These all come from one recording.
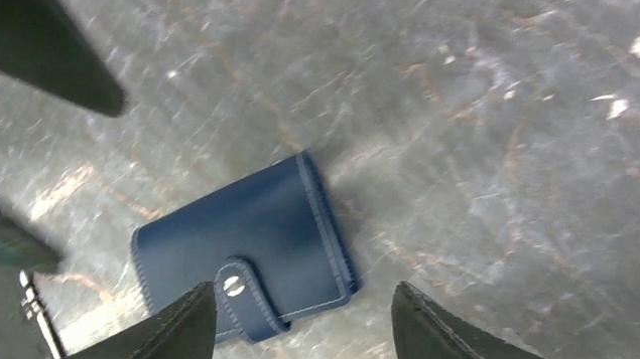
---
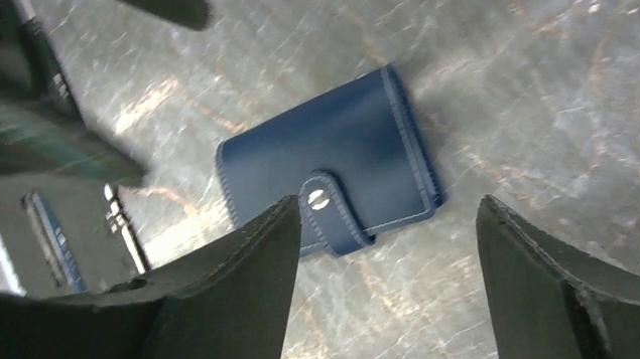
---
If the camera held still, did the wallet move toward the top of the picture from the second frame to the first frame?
no
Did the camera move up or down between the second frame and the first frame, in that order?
up
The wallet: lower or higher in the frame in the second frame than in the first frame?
higher
